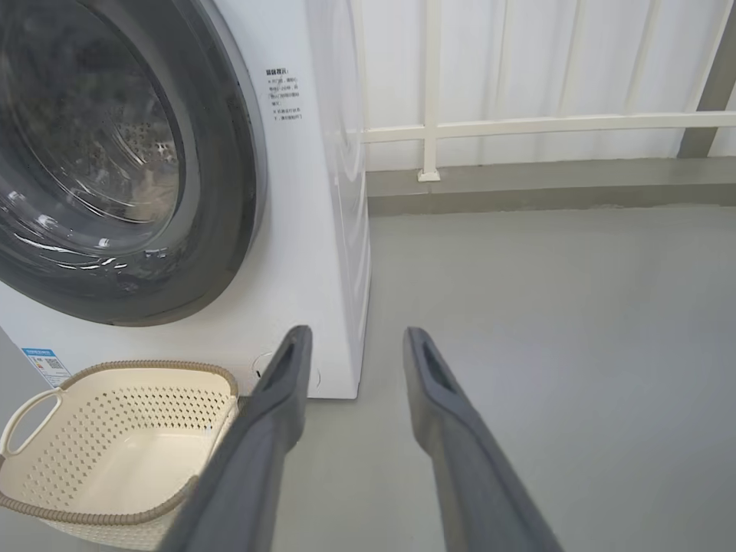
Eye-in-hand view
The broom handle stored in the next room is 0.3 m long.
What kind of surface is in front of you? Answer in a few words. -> A smooth grey floor
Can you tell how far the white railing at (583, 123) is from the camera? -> 113.0 centimeters
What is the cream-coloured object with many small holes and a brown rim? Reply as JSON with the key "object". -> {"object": "basket"}
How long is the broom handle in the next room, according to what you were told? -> The broom handle is 0.3 m long.
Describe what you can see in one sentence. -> Two grey gripper fingers point towards a grey floor, with a white front-loading washing machine and a cream basket on the left and a white railing at the back.
